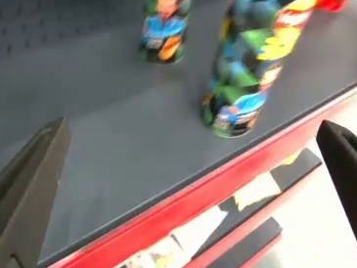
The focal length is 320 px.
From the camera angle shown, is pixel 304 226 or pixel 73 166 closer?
pixel 73 166

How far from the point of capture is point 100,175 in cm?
32.3

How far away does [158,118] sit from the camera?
39.0cm

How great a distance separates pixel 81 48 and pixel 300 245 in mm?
1237

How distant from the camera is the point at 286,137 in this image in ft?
1.35

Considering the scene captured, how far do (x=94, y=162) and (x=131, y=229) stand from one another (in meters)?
0.08

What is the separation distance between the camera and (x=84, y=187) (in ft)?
1.02

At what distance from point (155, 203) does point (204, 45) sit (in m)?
0.29

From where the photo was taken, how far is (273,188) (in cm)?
83.5

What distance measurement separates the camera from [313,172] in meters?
0.93

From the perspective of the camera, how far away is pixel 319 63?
0.52 metres

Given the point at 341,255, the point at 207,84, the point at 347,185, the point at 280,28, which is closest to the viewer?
the point at 347,185

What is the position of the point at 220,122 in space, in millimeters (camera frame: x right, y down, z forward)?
(47, -13, 377)

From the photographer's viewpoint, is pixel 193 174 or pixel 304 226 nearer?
pixel 193 174

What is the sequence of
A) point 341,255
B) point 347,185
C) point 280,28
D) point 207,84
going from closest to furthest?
point 347,185 → point 280,28 → point 207,84 → point 341,255

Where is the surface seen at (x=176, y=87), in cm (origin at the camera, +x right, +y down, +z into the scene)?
(-0.5, -6.2, 43.3)

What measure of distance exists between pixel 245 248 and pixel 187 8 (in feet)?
3.22

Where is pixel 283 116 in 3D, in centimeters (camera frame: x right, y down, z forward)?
(13.3, -2.2, 41.9)

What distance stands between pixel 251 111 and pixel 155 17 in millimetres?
172

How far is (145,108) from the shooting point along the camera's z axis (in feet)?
1.31

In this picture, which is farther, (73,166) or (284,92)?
(284,92)

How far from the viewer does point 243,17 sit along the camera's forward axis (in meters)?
0.30

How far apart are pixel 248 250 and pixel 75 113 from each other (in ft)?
3.25
